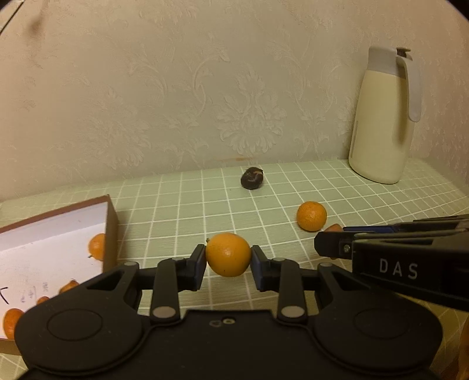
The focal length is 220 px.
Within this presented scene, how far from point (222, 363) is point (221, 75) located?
40.4cm

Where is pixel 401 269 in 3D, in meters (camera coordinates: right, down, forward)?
(0.066, 0.027, 0.062)

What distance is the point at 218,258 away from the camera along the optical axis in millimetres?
136

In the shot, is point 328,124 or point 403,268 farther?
point 328,124

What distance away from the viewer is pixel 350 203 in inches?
12.42

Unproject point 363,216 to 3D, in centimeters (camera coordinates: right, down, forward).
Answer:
(20.2, 2.7, 28.7)

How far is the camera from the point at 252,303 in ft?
0.625

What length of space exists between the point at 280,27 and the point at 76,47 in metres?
0.388

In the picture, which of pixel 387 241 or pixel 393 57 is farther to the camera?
pixel 393 57

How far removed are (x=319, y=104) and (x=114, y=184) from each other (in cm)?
44.3

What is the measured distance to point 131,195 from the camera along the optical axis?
353 mm

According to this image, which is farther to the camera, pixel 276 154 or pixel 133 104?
pixel 276 154

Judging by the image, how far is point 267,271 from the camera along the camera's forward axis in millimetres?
107

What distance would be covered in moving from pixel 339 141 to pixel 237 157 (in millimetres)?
243

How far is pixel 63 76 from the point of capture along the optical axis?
281 mm

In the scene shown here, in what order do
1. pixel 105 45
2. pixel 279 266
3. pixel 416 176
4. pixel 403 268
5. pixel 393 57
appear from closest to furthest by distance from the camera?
pixel 403 268 < pixel 279 266 < pixel 393 57 < pixel 105 45 < pixel 416 176

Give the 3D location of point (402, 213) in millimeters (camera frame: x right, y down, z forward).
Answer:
(291, 25, 284)

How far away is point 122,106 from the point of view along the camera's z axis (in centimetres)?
34.7

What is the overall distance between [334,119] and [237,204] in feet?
0.986

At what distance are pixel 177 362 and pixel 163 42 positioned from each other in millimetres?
419

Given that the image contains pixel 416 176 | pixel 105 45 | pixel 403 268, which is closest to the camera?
pixel 403 268

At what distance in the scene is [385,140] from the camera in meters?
0.316

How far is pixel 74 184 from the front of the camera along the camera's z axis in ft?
1.310
